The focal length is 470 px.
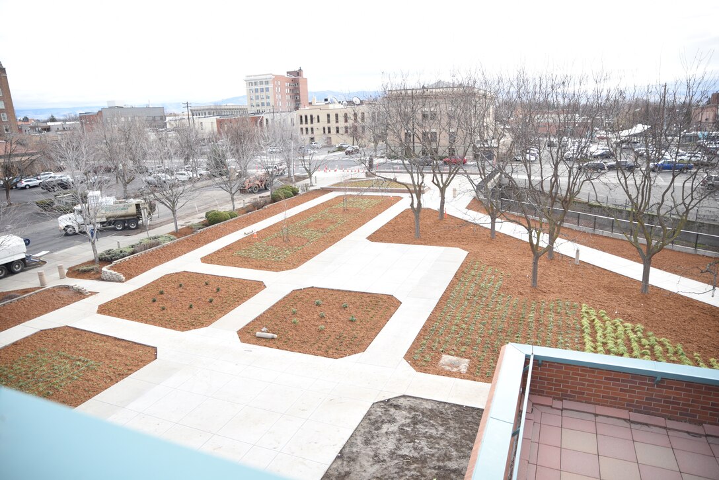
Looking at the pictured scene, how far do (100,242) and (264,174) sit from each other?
17.2 m

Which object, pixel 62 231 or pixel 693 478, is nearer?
pixel 693 478

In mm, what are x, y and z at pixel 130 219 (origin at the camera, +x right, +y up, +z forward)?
(-12327, 1085, 25188)

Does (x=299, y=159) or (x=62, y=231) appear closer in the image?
(x=62, y=231)

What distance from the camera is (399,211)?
25.9 metres

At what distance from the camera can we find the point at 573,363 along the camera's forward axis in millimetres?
5406

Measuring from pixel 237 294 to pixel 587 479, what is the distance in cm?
1199

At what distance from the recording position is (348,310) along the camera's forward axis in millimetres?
13297

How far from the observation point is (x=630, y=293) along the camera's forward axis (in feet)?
45.2

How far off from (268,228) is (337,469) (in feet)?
55.0

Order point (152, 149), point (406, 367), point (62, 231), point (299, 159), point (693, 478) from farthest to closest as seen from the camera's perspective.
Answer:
1. point (299, 159)
2. point (152, 149)
3. point (62, 231)
4. point (406, 367)
5. point (693, 478)

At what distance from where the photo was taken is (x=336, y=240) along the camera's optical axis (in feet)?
67.4

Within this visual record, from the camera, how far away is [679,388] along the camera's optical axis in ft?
16.5

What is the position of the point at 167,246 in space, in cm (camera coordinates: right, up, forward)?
(-831, -27, 2025)

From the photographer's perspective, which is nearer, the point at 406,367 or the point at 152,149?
the point at 406,367

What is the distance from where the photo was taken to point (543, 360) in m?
5.55

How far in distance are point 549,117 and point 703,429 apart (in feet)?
43.6

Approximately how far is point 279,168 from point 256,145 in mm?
3548

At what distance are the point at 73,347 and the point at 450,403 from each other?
30.9 ft

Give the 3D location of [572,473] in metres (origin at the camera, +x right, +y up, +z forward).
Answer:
(2.05, -2.24, 4.50)

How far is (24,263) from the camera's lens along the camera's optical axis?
19.0m

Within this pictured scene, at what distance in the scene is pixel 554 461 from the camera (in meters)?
4.64

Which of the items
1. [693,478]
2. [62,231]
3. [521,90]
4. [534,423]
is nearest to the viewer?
[693,478]
